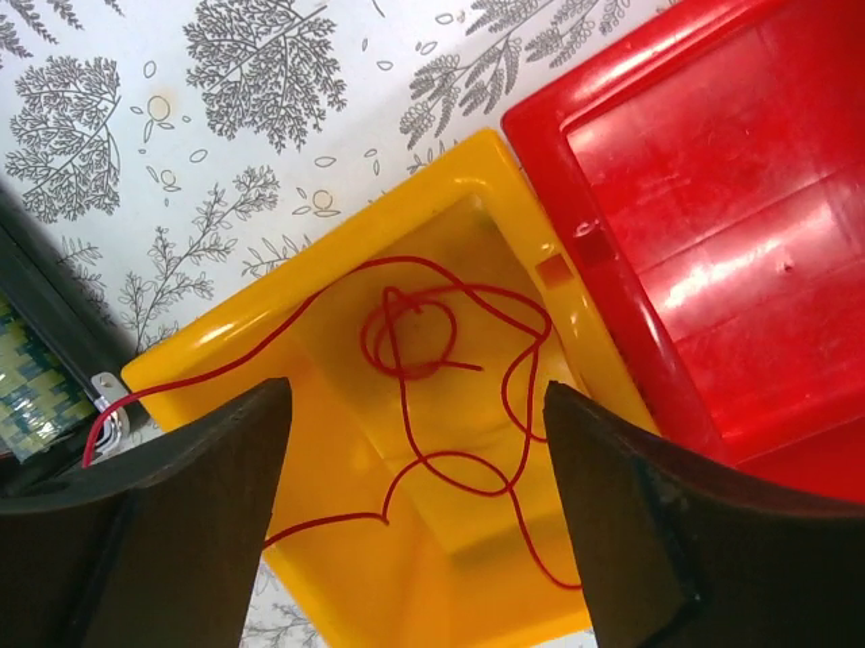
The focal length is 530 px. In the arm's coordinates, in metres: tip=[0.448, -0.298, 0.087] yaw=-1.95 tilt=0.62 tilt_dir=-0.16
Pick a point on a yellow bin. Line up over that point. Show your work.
Yellow bin: pixel (446, 574)
Going straight down, the gripper lands at: (442, 333)
Error right in the picture ≈ 0.005 m
Error up in the picture ≈ -0.109 m
Picture right, in the arm's axes = (cos(yaw), sin(yaw)) = (cos(-1.95), sin(-1.95)) = (-0.370, -0.929)
Picture up, in the arm's axes = (-sin(yaw), cos(yaw)) = (0.929, -0.370)
Move = error right × picture right + error up × picture up = 0.005 × (-0.370, -0.929) + (-0.109) × (0.929, -0.370) = (-0.103, 0.036) m
New position = tip + move = (0.448, -0.298) + (-0.103, 0.036) = (0.345, -0.262) m
Distance to move = √((-0.103)² + 0.036²) = 0.109 m
Already lined up (within 0.02 m)? 0.109 ≥ 0.02, so no
